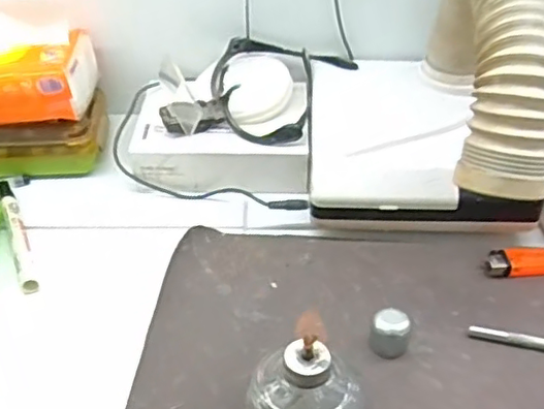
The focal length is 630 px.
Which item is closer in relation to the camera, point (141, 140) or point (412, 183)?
point (412, 183)

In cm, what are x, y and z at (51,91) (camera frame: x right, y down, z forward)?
(-19.3, -9.6, 57.2)

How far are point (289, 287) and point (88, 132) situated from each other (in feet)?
0.844

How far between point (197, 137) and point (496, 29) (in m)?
0.282

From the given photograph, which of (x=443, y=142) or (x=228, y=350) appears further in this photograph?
(x=443, y=142)

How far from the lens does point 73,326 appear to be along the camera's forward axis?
0.477 m

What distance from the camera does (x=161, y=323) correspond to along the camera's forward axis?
47.4cm

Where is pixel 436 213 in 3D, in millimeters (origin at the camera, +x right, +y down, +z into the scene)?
(138, 9, 533)

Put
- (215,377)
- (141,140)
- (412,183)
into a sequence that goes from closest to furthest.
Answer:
(215,377) < (412,183) < (141,140)

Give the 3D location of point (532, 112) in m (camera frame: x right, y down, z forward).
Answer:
(0.167, -0.057, 0.417)

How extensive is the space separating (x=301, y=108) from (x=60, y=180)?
24.1 cm

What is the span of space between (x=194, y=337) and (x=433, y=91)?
318mm

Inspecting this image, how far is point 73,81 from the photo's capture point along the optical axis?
0.586 metres

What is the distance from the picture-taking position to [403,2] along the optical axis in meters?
0.651

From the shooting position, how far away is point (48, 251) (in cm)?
53.3

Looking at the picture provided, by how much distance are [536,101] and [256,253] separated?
24.7 centimetres

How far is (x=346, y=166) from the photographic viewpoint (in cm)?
54.4

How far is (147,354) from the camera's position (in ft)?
1.486

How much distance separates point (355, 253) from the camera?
1.766ft

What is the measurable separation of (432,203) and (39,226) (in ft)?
1.117

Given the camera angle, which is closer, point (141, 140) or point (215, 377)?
point (215, 377)

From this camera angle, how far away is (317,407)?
39.8 centimetres

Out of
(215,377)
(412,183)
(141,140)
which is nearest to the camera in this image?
(215,377)
